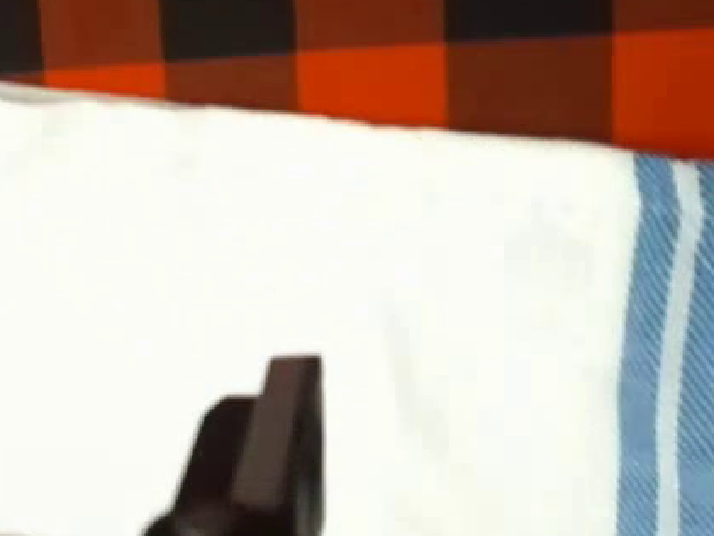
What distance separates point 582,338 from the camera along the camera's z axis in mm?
286

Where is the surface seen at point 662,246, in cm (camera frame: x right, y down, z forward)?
(6.8, -0.5, 27.3)

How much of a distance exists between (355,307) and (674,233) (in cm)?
8.3

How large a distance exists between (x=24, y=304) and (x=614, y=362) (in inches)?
6.77

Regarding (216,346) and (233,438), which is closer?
(233,438)

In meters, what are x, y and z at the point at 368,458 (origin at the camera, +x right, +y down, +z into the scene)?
(0.003, 0.049, 0.318)

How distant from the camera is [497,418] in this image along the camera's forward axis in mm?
300

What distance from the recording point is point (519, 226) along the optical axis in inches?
11.35

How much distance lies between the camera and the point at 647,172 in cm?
27.2

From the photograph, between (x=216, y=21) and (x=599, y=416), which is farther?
(x=216, y=21)

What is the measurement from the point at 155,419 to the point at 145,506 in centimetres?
2.6

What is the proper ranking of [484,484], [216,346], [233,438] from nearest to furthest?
[233,438]
[484,484]
[216,346]

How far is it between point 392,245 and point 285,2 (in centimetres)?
6.6

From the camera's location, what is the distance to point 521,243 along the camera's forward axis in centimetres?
28.9

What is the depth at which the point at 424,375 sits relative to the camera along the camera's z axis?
0.31 meters

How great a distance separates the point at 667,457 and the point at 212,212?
131mm

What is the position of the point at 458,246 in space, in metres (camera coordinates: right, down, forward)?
(0.025, -0.005, 0.297)

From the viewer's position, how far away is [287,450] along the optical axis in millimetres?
132

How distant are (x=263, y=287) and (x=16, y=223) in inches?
3.18

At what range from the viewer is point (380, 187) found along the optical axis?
304 millimetres

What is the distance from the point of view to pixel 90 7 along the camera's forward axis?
33.8 cm

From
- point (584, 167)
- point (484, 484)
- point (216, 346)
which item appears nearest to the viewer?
point (584, 167)
